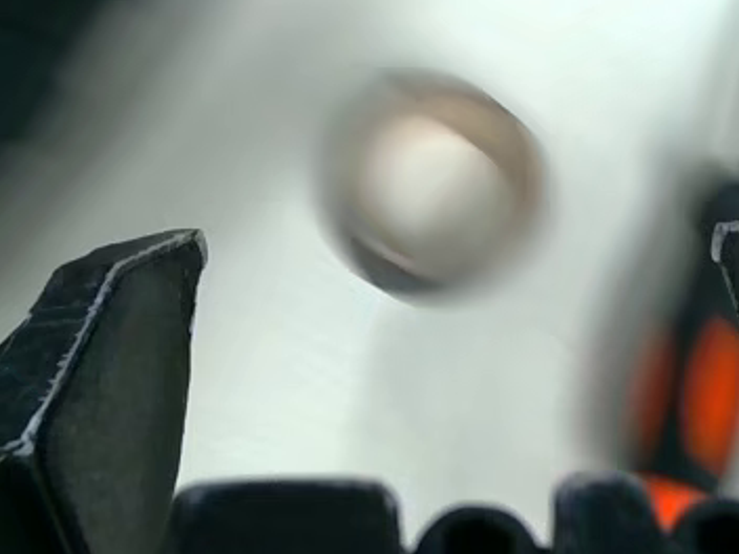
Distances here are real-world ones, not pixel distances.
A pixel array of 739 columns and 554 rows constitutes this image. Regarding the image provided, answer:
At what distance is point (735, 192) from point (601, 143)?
3.9cm

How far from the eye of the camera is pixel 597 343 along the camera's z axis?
199 millimetres

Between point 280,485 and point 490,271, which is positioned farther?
point 490,271

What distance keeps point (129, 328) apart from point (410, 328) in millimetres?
121

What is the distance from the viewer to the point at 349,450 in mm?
183

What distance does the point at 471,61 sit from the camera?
8.72 inches

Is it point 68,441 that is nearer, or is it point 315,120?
point 68,441

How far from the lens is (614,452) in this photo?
0.625 ft

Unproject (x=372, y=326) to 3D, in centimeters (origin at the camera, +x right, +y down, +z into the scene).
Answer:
(0.1, 1.1, 19.3)

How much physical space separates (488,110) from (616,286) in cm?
5.7

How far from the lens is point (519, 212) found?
20.9 centimetres

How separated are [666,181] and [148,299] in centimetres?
17.0

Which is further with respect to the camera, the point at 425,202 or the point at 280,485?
the point at 425,202

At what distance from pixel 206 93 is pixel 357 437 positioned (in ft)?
0.298

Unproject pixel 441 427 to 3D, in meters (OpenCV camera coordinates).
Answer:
(0.016, 0.034, 0.188)

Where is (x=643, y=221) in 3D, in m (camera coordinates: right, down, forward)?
(0.071, -0.015, 0.212)

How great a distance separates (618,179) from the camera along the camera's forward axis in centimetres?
21.5

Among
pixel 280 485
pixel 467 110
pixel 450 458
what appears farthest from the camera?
pixel 467 110

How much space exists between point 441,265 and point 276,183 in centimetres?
4.5

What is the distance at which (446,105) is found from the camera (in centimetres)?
21.6

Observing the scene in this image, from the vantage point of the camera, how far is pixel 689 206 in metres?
0.215

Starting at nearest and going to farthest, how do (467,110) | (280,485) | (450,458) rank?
(280,485)
(450,458)
(467,110)

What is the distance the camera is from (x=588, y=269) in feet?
0.676
